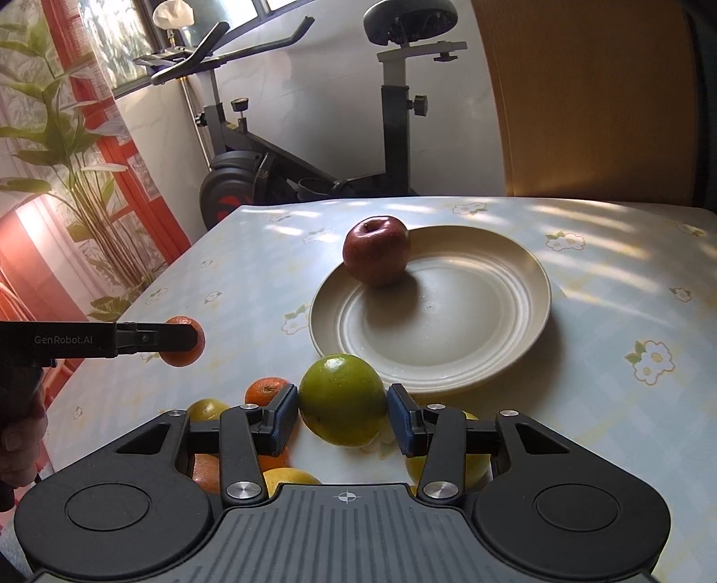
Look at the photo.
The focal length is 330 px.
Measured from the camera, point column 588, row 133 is 30 cm away.
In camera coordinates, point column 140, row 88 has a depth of 93 cm.
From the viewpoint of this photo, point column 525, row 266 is 25 cm away.
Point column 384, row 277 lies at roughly 29 cm from the camera.
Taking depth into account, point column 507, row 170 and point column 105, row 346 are 50 cm apart.
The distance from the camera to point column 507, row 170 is 40 cm.
